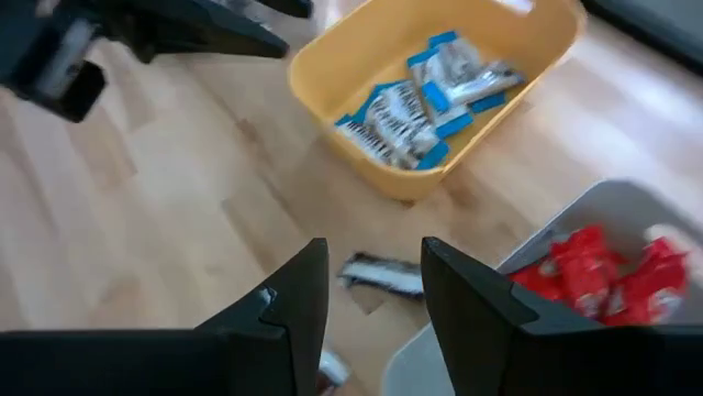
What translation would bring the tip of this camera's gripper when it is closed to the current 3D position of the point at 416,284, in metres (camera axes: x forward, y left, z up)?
(0.149, -0.038, -0.045)

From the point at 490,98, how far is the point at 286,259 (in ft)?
0.740

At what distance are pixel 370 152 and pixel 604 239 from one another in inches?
6.97

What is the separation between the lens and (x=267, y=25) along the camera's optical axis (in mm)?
381

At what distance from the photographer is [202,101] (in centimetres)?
36.5

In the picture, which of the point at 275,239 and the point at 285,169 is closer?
the point at 275,239

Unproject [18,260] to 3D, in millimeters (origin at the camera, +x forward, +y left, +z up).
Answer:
(312, 290, -57)

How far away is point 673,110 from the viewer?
1.024 feet

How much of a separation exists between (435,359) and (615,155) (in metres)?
0.227

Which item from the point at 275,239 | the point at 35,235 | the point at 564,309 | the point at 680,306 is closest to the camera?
the point at 564,309

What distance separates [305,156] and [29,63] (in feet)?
0.679

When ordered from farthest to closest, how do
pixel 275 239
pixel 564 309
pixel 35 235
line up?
pixel 35 235 > pixel 275 239 > pixel 564 309

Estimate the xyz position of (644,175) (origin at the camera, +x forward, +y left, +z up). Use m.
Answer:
(0.290, -0.241, 0.016)

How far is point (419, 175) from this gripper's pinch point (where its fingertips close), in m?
0.123

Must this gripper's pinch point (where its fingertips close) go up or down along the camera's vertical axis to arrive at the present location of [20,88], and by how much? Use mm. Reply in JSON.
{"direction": "up", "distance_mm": 60}

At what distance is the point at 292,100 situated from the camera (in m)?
0.355

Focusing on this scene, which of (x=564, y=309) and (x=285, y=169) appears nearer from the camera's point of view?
(x=564, y=309)

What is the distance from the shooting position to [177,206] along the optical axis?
1.047ft

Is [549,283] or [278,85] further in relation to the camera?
[278,85]

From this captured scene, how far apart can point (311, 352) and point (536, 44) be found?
12.59 inches

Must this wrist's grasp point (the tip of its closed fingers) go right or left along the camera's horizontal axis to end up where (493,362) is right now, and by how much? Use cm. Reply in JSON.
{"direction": "right", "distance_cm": 1.8}

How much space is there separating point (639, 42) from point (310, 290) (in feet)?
1.410

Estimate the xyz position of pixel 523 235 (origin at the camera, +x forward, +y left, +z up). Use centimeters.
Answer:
(28.0, -13.6, -3.2)

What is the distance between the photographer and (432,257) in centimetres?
10.3

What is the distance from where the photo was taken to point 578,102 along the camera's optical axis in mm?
324

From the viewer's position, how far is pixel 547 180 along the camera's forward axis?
29.7 cm

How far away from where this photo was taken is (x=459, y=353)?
0.085 meters
